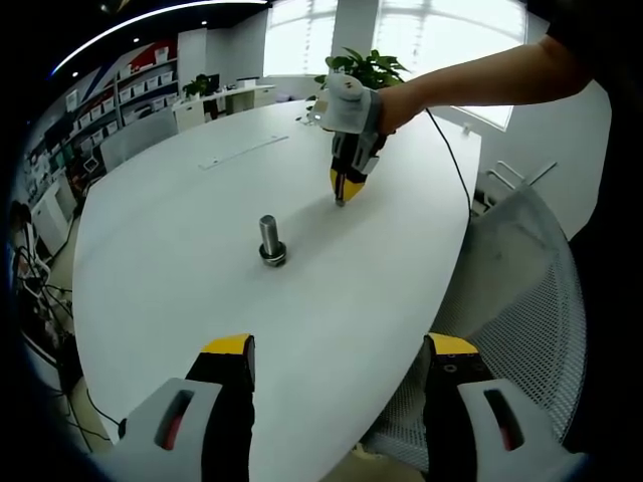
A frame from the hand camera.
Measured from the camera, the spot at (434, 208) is 396 mm away.
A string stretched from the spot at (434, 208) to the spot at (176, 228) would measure 491 mm.
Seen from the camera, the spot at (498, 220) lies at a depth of 305 mm.
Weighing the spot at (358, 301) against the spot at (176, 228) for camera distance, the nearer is the spot at (358, 301).
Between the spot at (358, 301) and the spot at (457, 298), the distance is 151 mm.
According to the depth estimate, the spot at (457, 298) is 263 mm from the camera.
